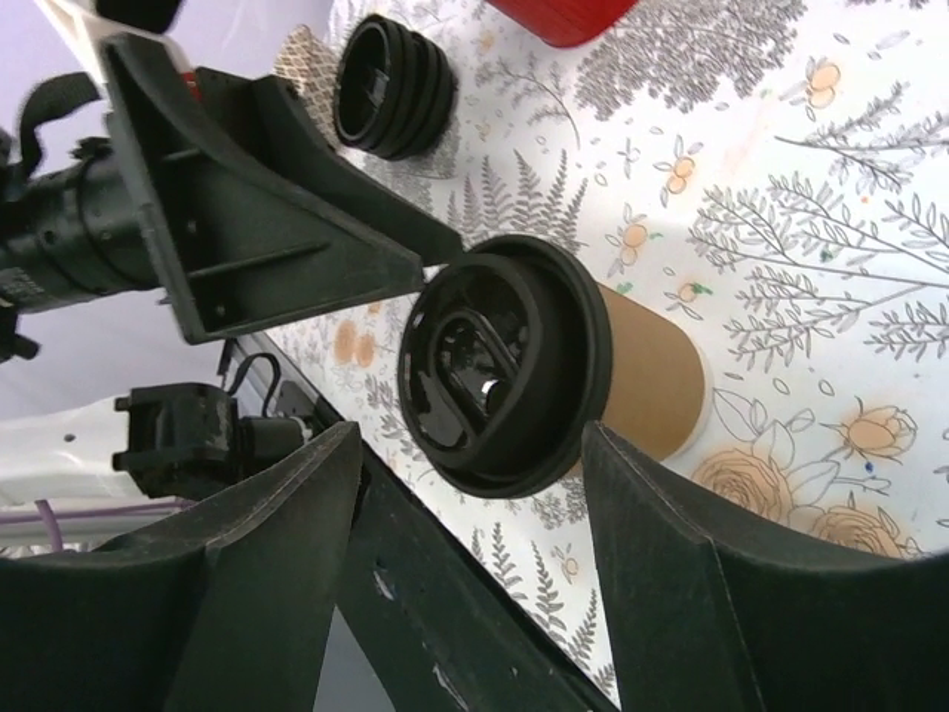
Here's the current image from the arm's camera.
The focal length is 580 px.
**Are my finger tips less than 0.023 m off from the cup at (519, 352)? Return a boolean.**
false

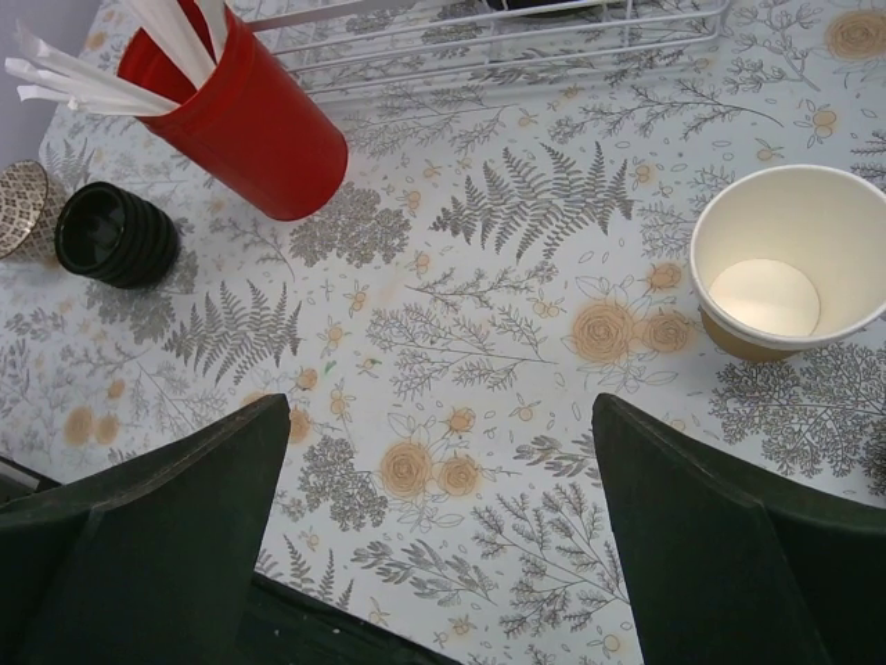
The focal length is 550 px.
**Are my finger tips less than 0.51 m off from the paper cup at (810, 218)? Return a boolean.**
true

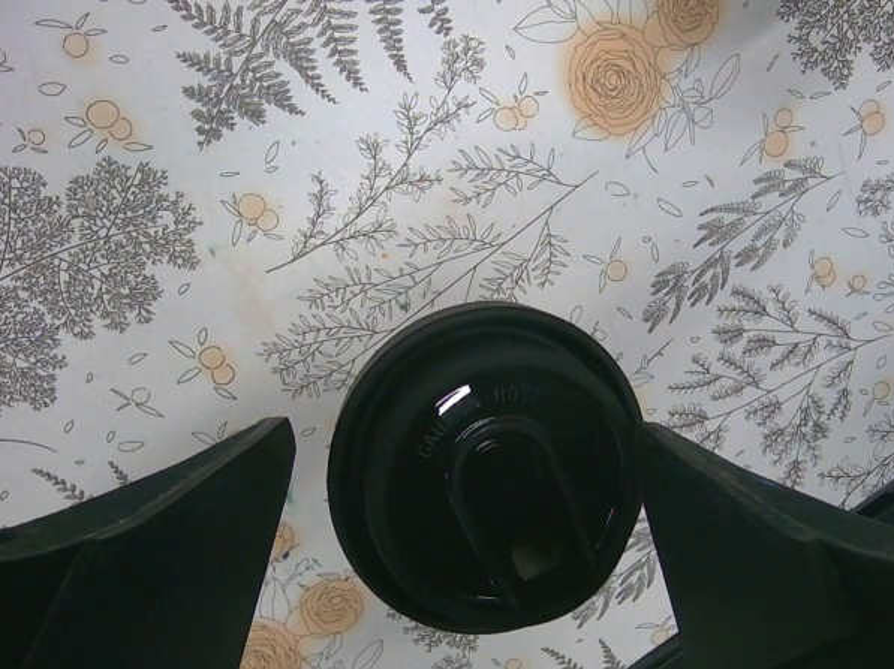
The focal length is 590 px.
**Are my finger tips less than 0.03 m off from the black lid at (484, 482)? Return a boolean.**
true

